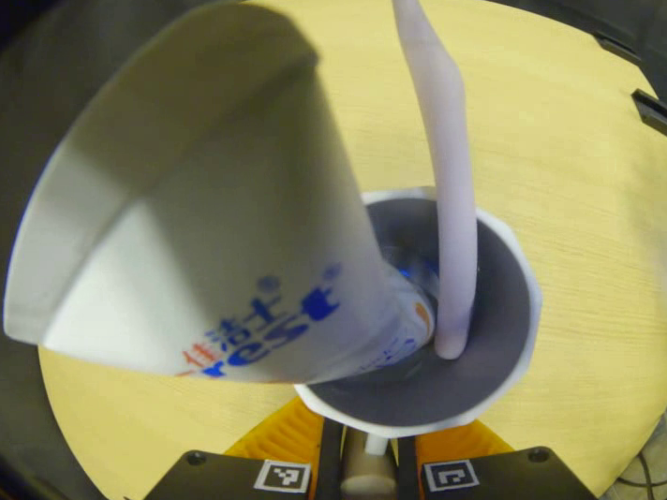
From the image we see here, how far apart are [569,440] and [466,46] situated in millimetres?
427

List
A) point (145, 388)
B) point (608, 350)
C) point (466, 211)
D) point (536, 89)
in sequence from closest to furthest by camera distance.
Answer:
point (466, 211) → point (608, 350) → point (536, 89) → point (145, 388)

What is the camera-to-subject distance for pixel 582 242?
16.6 centimetres

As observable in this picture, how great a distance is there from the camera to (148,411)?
0.225 metres

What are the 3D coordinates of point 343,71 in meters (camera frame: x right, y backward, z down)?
(0.003, -0.230, -0.186)

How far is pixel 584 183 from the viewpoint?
171mm

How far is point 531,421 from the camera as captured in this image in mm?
153

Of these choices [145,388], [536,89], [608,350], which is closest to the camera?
[608,350]

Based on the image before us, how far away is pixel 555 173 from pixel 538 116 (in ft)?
0.209

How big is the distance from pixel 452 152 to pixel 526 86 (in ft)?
0.780

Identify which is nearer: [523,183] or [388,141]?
[523,183]

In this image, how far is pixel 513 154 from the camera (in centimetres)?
18.6

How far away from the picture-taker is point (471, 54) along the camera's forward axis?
0.208 metres

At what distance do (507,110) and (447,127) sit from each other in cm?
19.6

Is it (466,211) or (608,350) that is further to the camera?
(608,350)

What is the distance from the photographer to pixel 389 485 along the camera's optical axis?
61 millimetres

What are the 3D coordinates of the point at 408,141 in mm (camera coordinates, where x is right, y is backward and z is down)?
(54, -206, -93)

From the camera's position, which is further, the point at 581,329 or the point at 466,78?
the point at 466,78

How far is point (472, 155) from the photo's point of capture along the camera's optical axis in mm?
193

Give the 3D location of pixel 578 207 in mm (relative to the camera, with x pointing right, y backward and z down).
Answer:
(184, -170, -40)

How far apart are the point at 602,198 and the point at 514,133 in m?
0.096

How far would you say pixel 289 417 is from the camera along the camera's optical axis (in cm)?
10.0

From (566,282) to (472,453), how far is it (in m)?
0.168
